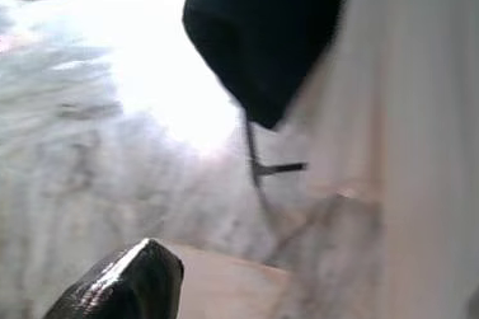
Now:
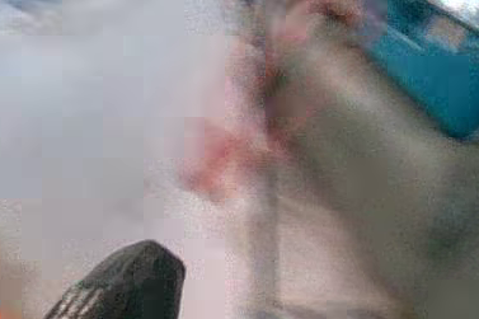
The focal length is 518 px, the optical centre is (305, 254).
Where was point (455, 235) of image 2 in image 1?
out of view
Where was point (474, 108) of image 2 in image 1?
out of view
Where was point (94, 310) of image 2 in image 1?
on the gripper
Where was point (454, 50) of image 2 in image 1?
out of view
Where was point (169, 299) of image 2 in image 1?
on the gripper
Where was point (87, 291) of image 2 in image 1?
on the gripper
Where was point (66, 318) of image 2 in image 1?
on the gripper
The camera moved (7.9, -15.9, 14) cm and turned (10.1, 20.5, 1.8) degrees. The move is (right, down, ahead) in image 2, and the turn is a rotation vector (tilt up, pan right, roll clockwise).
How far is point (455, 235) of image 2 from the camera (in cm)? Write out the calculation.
Match in image 1: out of view, so can't triangulate
Depth by eye ~ 91.4 cm
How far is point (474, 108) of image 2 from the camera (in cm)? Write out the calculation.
Match in image 1: out of view, so can't triangulate
Depth by eye ~ 88.5 cm
